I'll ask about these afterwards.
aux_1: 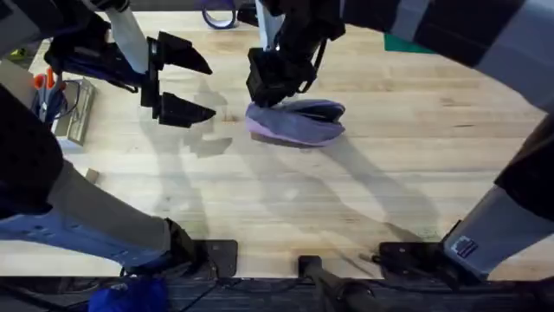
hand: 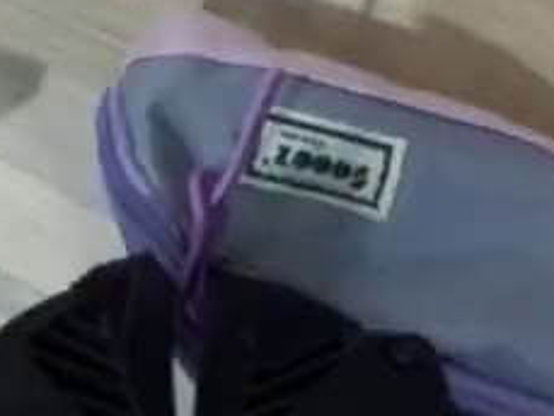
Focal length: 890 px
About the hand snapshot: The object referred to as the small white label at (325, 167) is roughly 1.4 inches long.
